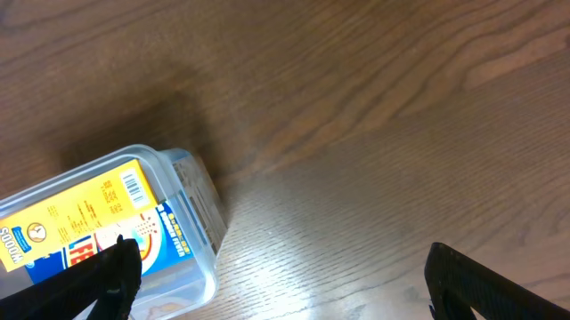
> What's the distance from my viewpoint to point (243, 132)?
Looks like 29.7 cm.
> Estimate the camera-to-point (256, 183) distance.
About 30.5 cm.
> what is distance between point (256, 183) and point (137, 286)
Estimated: 21.1 cm.
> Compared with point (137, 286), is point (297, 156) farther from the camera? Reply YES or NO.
YES
